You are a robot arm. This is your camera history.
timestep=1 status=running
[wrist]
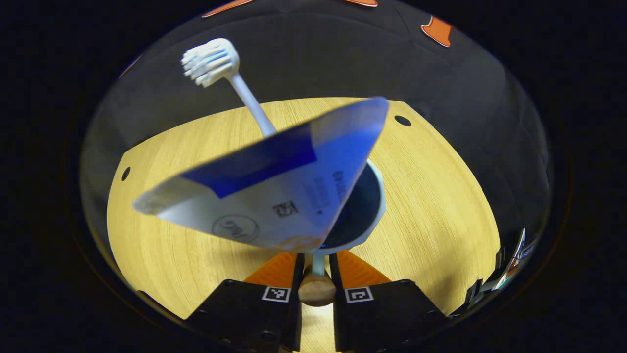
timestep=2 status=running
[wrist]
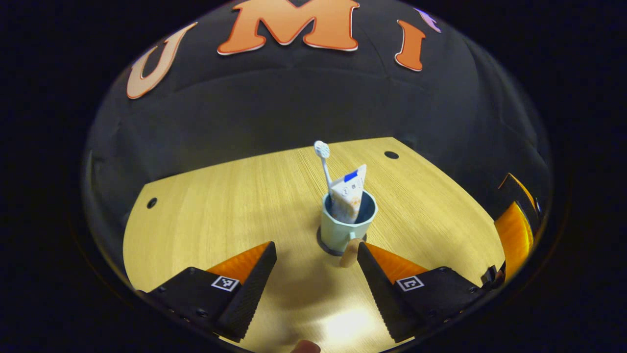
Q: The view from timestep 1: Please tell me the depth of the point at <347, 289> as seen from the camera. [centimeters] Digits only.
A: 6.3
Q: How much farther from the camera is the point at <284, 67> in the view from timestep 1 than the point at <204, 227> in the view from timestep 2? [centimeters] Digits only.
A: 4.2
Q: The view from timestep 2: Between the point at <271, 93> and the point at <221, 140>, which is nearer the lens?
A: point at <271, 93>
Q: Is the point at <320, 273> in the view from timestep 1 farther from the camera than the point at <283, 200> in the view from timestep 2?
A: no
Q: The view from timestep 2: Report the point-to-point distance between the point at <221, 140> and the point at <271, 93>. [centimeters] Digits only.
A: 18.1
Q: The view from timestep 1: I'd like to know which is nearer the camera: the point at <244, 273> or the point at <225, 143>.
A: point at <244, 273>
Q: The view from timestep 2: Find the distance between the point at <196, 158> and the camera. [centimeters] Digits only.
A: 34.1
